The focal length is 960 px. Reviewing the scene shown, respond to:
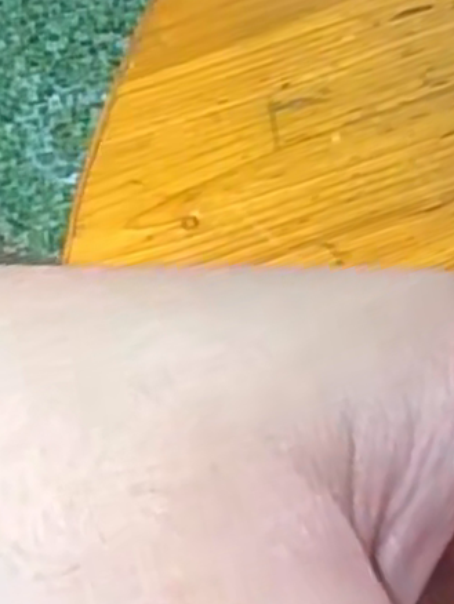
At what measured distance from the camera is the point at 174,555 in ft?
0.297

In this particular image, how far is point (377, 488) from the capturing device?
102 mm

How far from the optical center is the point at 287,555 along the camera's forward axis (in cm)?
9.3

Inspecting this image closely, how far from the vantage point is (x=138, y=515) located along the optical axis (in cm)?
9.3

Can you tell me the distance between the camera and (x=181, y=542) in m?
0.091

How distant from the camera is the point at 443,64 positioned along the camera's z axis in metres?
0.449

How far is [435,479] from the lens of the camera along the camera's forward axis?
0.103 m

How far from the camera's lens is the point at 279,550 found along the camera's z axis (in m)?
0.093
